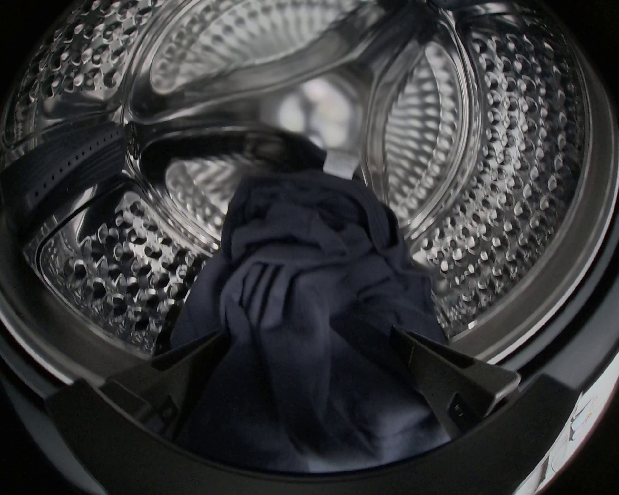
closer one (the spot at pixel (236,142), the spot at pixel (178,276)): spot at pixel (236,142)
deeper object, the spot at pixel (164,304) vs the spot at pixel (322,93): spot at pixel (164,304)
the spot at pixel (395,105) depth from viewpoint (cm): 13
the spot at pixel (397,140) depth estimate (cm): 16
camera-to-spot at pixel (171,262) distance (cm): 18
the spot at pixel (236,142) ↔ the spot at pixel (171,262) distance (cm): 17
